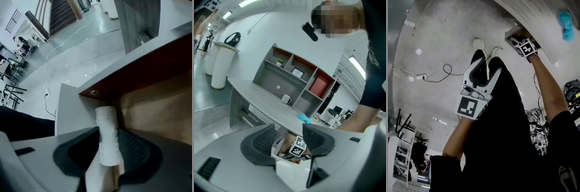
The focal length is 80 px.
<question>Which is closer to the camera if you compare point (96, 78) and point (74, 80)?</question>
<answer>point (96, 78)</answer>
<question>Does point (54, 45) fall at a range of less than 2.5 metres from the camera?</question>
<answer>yes</answer>
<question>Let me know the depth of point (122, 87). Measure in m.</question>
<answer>0.095</answer>
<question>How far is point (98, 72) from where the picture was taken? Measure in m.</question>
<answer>0.884</answer>
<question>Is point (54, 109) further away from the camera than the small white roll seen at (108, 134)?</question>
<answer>yes</answer>
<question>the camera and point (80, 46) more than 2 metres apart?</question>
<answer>no</answer>
